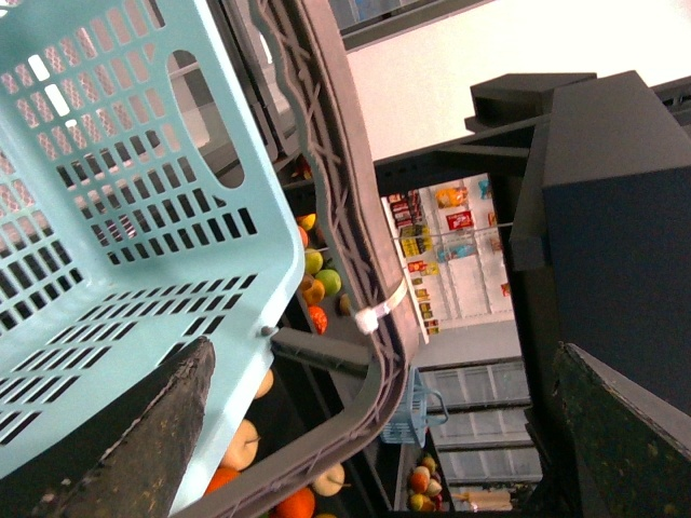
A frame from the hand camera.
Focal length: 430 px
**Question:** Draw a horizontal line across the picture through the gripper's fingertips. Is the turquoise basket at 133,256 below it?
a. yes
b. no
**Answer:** b. no

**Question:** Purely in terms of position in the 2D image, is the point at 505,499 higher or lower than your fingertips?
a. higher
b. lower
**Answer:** b. lower

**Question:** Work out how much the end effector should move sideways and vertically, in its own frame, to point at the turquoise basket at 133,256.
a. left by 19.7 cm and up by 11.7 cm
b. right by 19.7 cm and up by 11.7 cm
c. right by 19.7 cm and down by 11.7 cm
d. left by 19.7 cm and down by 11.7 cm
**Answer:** d. left by 19.7 cm and down by 11.7 cm

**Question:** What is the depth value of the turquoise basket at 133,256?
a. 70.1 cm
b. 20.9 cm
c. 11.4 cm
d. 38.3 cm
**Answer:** d. 38.3 cm

